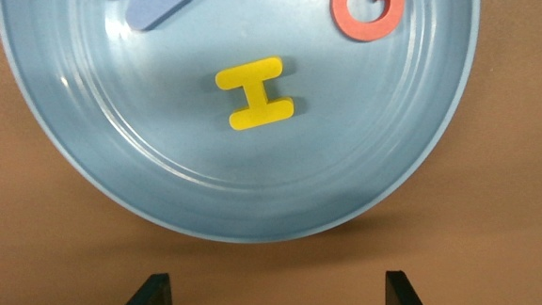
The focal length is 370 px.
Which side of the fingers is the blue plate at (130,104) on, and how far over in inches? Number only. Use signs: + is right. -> -2.9
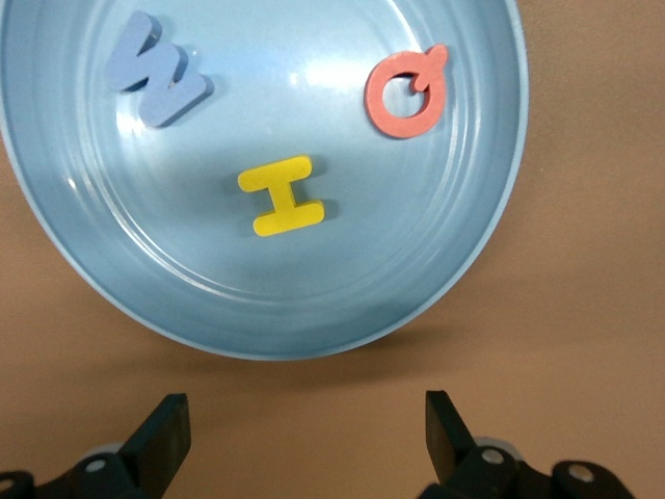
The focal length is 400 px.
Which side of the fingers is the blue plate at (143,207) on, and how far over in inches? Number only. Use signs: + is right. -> -2.9
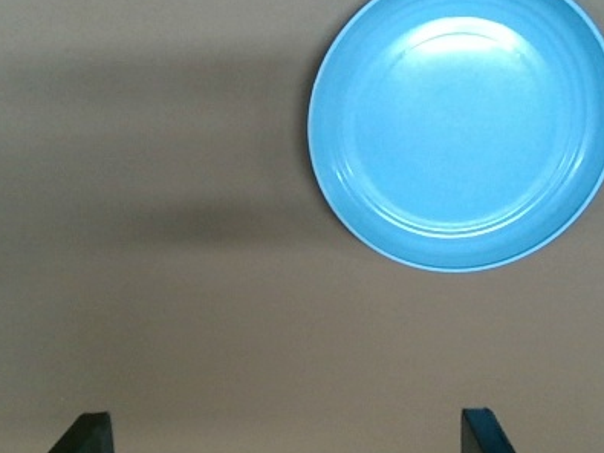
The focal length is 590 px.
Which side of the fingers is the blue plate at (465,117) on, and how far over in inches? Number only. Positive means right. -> +4.1
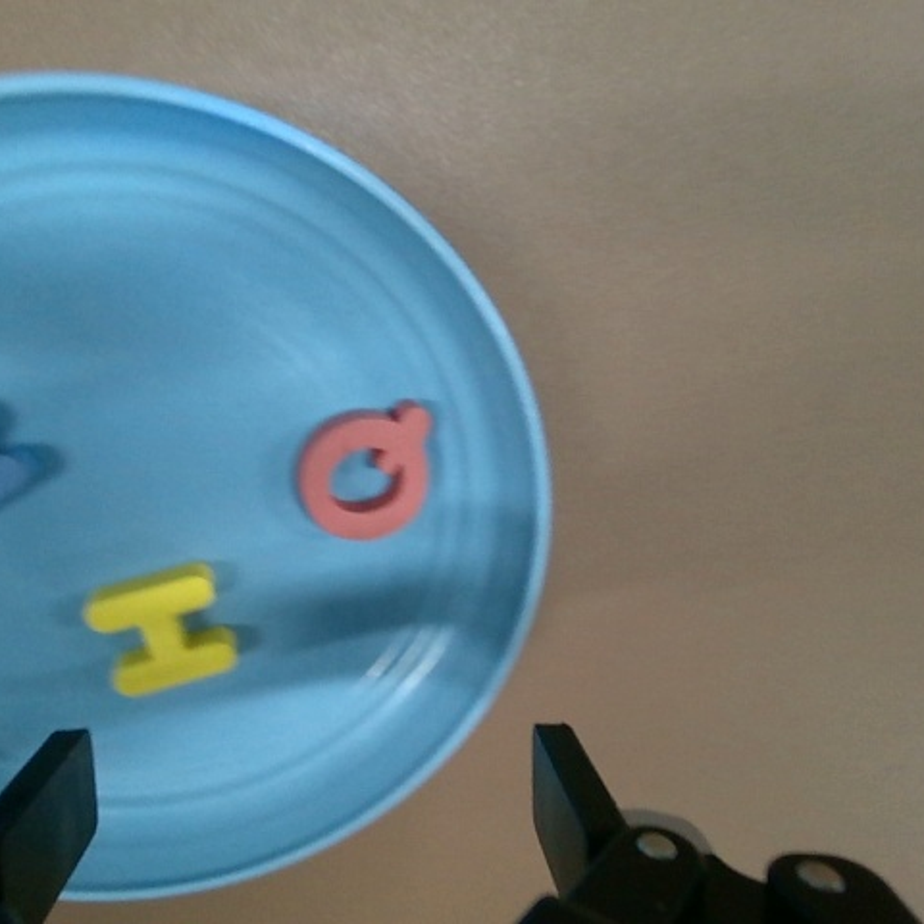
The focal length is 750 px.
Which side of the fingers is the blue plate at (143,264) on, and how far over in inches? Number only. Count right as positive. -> -1.5
